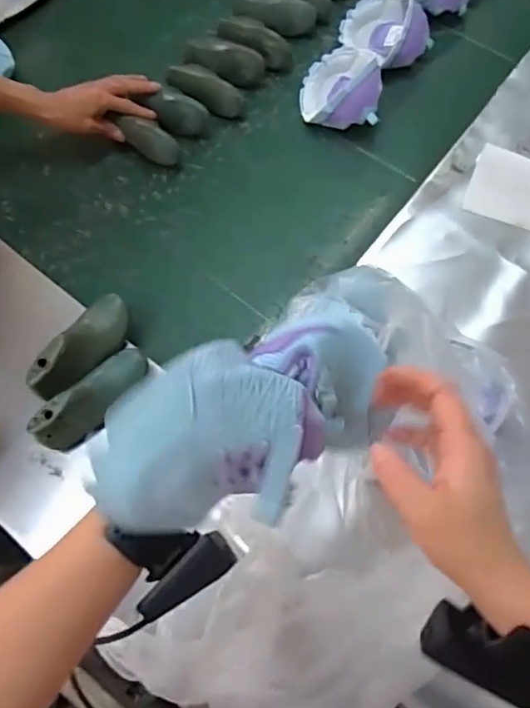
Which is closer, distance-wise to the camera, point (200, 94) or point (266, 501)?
point (266, 501)

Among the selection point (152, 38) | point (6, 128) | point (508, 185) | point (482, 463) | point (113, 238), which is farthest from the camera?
point (152, 38)

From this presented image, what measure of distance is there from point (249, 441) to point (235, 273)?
44.0cm

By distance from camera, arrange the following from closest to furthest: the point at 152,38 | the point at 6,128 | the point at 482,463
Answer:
the point at 482,463
the point at 6,128
the point at 152,38

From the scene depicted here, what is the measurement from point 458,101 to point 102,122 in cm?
59.2

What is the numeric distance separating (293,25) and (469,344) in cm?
65.7

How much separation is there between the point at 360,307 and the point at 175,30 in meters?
0.73

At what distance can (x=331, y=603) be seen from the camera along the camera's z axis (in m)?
0.48

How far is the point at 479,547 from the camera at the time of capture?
29.0 centimetres

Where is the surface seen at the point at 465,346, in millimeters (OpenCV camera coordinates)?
(222, -8, 576)

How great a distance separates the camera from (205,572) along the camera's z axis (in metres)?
0.39

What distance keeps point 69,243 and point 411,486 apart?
65.4 cm

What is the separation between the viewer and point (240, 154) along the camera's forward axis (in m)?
0.83

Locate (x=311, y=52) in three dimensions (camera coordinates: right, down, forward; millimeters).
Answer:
(82, -527, 898)

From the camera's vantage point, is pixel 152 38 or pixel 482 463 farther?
pixel 152 38

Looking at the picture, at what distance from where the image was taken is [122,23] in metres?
0.95

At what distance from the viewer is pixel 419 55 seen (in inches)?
32.97

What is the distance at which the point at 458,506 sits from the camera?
284mm

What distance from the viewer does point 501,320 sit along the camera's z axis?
26.57 inches

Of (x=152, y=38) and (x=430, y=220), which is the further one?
(x=152, y=38)

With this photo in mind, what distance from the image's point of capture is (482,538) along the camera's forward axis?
291 millimetres

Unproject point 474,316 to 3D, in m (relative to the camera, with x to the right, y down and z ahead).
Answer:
(0.272, -0.048, 0.672)

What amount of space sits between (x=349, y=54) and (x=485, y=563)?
30.99 inches
